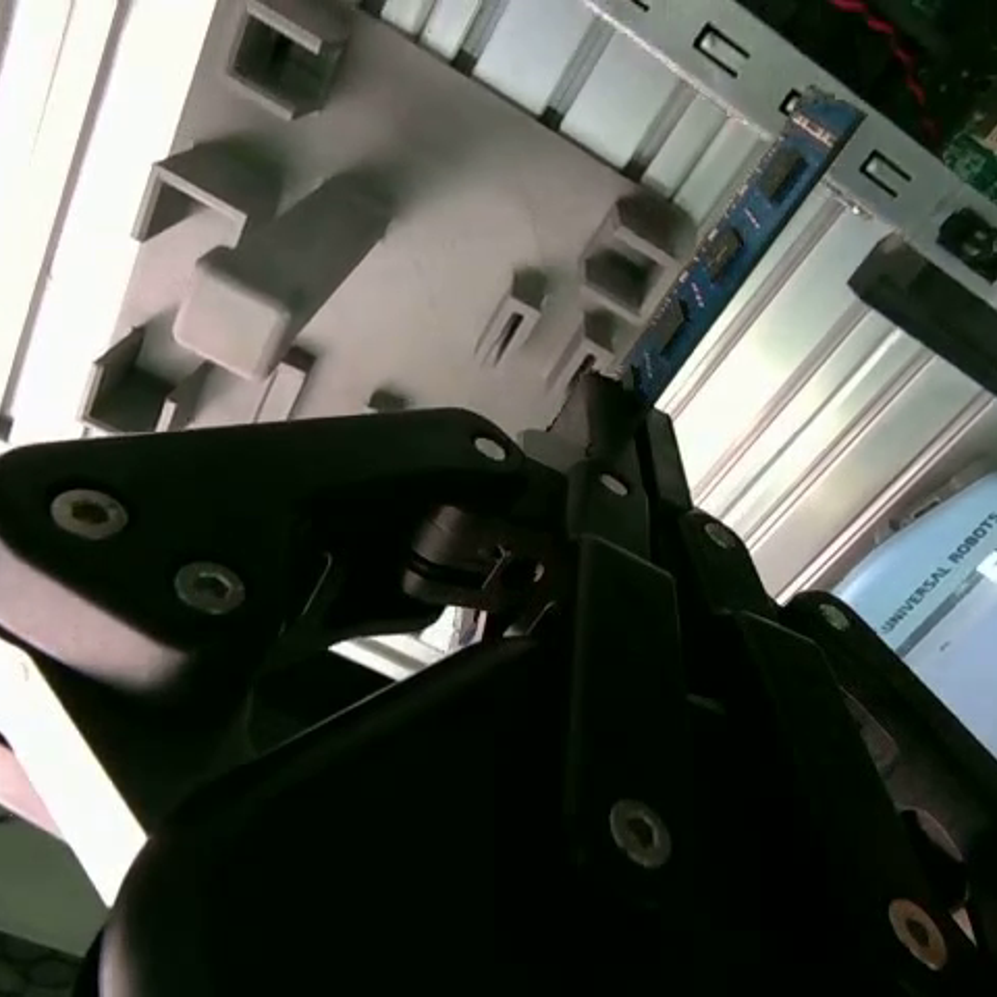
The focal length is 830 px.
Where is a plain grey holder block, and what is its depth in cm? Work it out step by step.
Position in the image: (254, 295)
Endpoints: (242, 241), (320, 306)
Apparent size = sqrt((320 - 242)^2 + (306 - 241)^2) = 102 px
Physical size: about 2.9 cm
Distance from the camera = focal length * physical size / apparent size = 830 * 2.9 / 102 = 23.6 cm
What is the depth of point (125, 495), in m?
0.080
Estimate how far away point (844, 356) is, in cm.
37.7
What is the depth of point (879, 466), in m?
0.407
